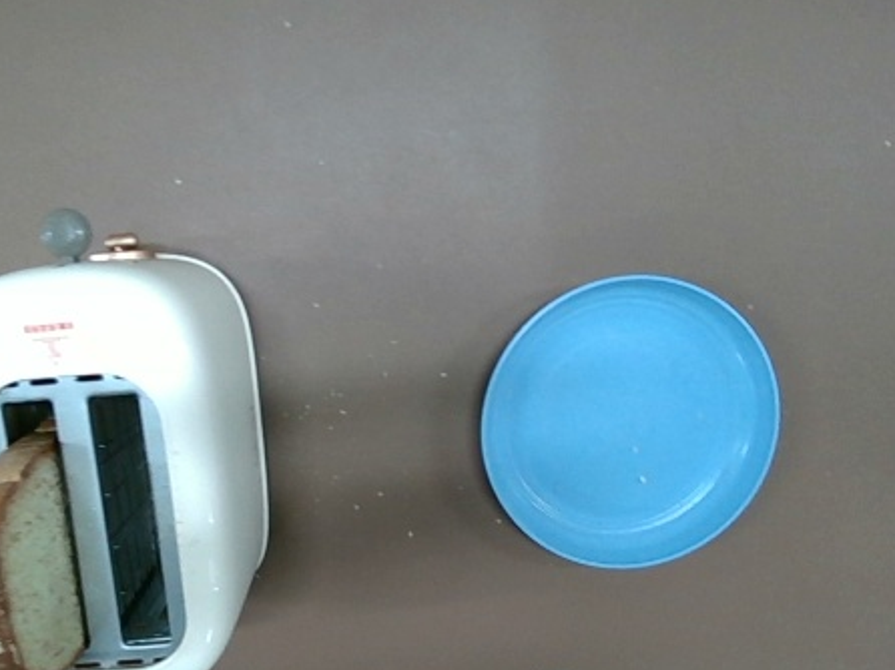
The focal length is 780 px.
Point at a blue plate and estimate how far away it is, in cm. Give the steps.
Position in the image: (631, 410)
Endpoints: (482, 422), (779, 422)
Size in pixels = 779 − 482 = 297 px
Physical size ≈ 19.8 cm
Distance from the camera = focal length × physical size ÷ size in pixels = 780 × 19.8 ÷ 297 = 52.0 cm
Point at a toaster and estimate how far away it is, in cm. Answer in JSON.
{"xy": [119, 344], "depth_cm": 36.0}
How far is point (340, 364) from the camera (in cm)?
52.8
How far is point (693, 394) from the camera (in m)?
0.526
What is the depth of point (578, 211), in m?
0.511
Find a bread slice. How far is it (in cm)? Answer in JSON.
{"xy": [13, 530], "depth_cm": 32.5}
